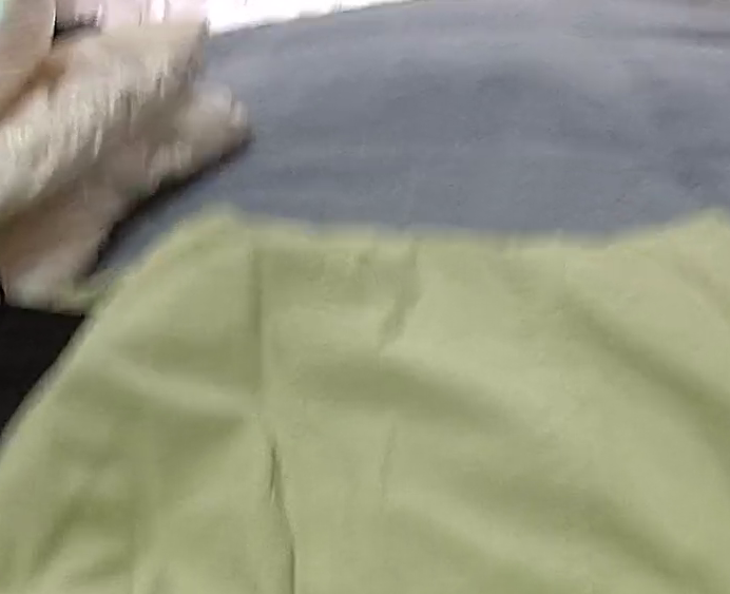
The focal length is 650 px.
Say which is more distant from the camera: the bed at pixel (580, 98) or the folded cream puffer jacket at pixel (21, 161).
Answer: bed
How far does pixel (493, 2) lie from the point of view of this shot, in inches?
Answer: 34.9
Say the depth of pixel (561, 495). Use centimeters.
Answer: 15.5
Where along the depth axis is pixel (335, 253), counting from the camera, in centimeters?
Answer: 24.8
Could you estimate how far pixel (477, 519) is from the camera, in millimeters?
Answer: 156
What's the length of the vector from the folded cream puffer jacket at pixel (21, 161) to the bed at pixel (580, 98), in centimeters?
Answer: 38.9
